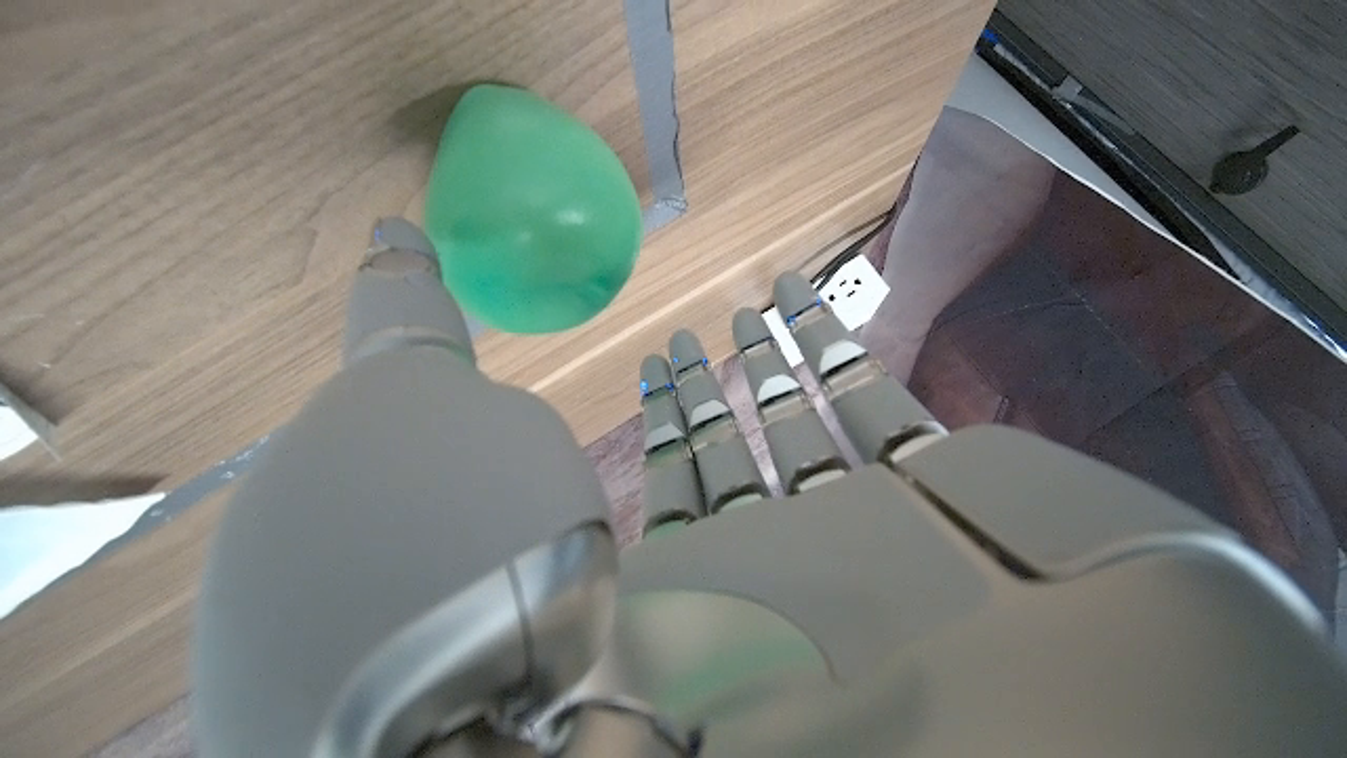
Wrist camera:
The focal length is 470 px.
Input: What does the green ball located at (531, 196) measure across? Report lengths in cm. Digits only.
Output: 6.5
